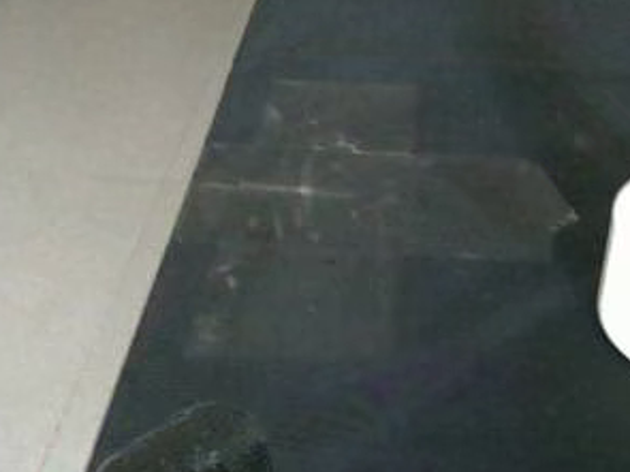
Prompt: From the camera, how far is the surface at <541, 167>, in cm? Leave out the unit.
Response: 32.3

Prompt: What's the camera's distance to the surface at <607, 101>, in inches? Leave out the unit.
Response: 14.0

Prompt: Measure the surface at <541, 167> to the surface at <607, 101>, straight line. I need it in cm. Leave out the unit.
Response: 5.8

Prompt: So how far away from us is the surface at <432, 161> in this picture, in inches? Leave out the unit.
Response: 13.0

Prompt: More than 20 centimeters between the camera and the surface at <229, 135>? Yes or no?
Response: yes

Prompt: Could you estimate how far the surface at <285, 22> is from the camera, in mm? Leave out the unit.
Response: 422

